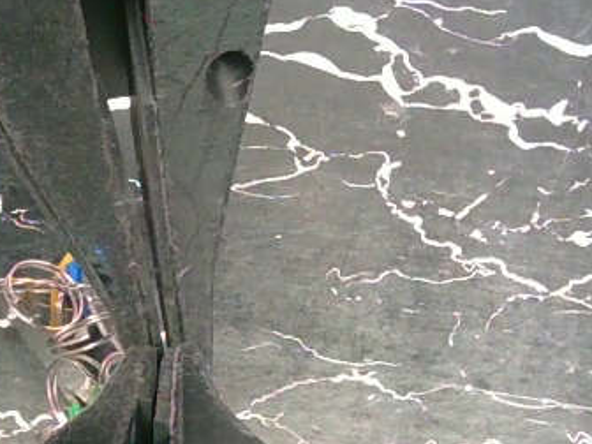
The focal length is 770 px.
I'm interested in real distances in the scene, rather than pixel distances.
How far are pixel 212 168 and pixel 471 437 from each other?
0.598 feet

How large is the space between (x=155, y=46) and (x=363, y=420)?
0.19 m

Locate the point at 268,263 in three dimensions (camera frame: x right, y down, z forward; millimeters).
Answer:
(-11, 16, 289)

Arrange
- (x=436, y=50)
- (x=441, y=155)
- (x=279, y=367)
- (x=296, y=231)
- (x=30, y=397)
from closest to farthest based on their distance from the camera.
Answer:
1. (x=30, y=397)
2. (x=279, y=367)
3. (x=296, y=231)
4. (x=441, y=155)
5. (x=436, y=50)

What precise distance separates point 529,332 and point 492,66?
0.388 ft

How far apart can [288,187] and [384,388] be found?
0.09m

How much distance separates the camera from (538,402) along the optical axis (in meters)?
0.28

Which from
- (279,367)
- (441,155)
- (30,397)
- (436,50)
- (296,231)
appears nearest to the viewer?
(30,397)

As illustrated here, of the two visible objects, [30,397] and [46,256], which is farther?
[46,256]

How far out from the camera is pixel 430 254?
0.30m

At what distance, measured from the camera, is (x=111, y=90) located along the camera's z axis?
124mm

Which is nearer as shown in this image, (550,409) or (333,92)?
(550,409)

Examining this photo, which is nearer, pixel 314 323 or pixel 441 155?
pixel 314 323

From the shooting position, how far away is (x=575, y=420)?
285mm

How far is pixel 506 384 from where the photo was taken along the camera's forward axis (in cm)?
28.5

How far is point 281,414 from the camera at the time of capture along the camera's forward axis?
26.6 cm

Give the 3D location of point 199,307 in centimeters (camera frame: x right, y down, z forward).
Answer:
(-1.9, 1.7, 14.7)

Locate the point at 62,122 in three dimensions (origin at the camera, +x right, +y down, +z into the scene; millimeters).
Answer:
(-37, -16, 120)

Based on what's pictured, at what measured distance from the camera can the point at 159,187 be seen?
132 mm

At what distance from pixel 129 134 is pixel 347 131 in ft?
0.64

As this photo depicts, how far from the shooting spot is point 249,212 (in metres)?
0.30

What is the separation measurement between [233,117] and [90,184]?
0.03 m

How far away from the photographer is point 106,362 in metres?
0.26
